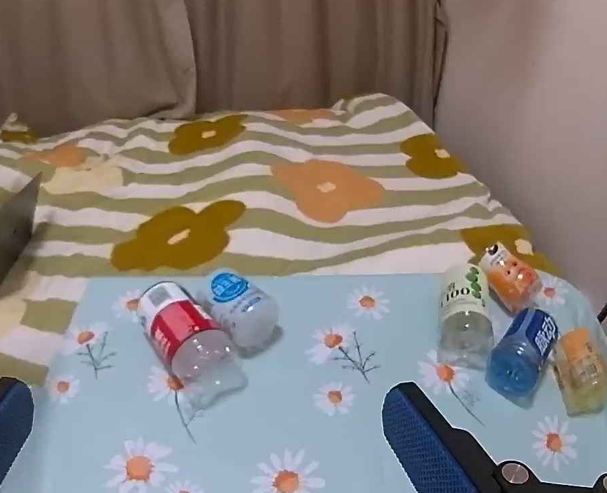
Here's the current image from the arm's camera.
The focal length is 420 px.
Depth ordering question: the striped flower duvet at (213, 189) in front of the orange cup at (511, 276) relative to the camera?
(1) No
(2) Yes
1
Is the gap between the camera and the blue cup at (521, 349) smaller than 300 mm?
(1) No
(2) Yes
1
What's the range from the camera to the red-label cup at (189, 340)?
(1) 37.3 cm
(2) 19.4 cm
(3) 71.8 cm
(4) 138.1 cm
1
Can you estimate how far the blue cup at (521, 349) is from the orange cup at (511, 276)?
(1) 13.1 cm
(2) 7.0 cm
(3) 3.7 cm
1
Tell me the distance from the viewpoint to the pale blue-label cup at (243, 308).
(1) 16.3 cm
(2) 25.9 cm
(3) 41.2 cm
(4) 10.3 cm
3
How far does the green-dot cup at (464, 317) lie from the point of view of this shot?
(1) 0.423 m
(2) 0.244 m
1
